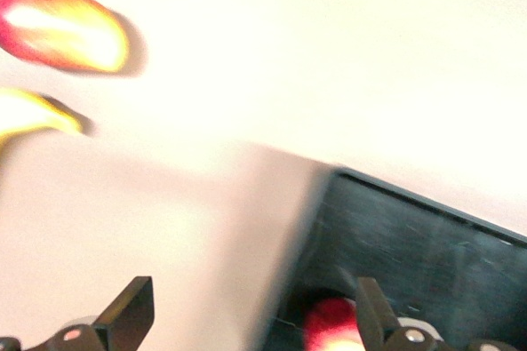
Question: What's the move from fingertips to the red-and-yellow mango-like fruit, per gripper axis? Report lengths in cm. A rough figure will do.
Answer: left 17, then up 16, then forward 13

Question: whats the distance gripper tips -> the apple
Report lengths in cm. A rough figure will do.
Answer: 16

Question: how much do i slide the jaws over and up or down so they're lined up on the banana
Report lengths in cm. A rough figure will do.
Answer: left 23, then up 9

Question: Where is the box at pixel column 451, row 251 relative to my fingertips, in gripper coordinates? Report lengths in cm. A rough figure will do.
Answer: right 19, then down 4, then forward 18

